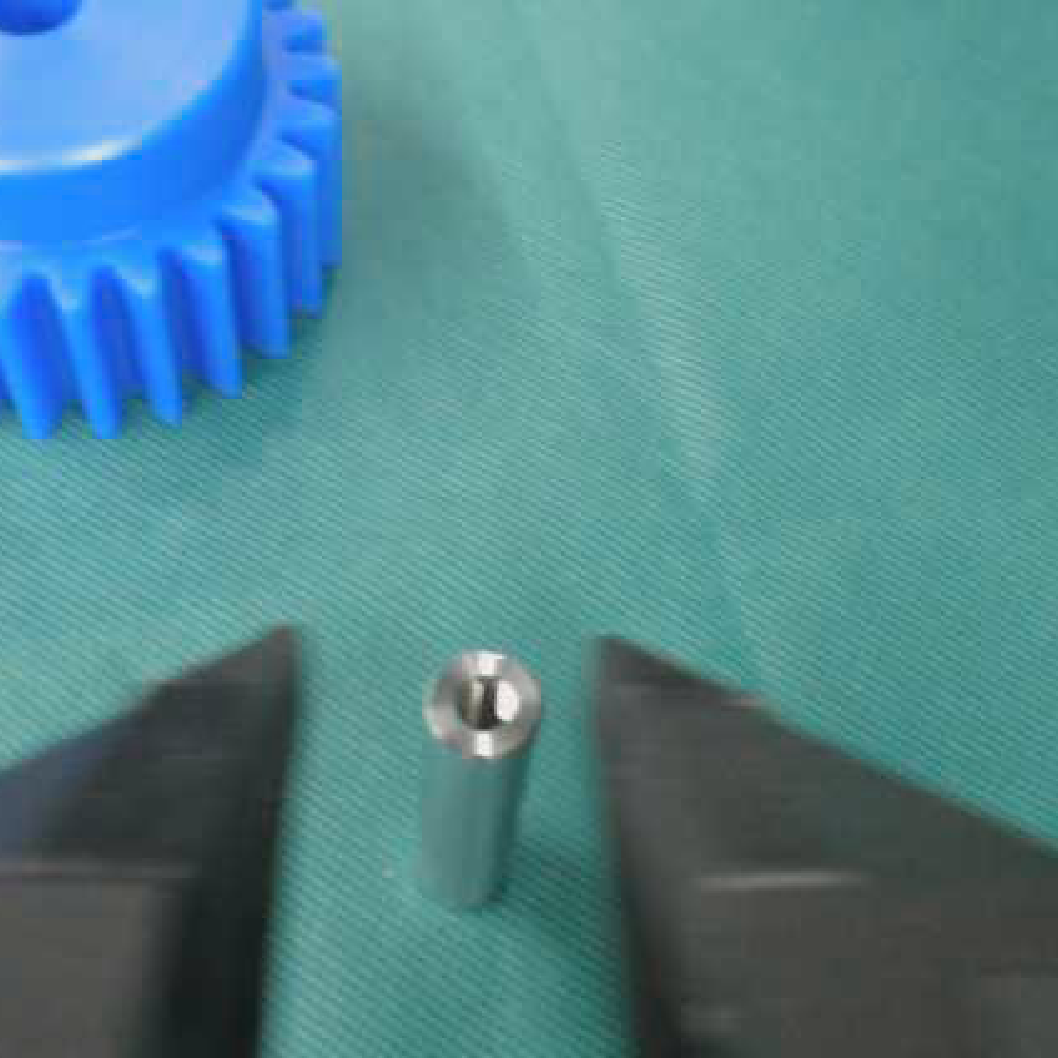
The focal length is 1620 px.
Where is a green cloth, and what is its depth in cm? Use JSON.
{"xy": [912, 373], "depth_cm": 24.2}
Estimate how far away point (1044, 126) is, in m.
0.267
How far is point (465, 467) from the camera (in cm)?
23.0
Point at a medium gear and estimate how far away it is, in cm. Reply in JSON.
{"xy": [48, 188], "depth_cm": 20.0}
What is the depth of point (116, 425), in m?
0.229
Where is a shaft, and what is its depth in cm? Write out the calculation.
Pixel: (475, 779)
Opposite edges: (423, 778), (525, 781)
Size in the image = sqrt((525 - 423)^2 + (781 - 778)^2) = 102 px
Actual size: about 1.1 cm
Depth = focal length * actual size / size in the image = 1620 * 1.1 / 102 = 17.5 cm
